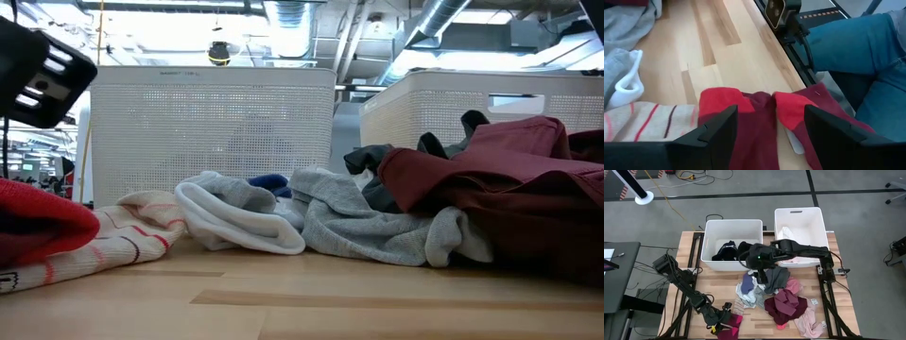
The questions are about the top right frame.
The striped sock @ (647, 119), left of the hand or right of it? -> Left.
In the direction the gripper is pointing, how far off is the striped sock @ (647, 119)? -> 0.025 meters.
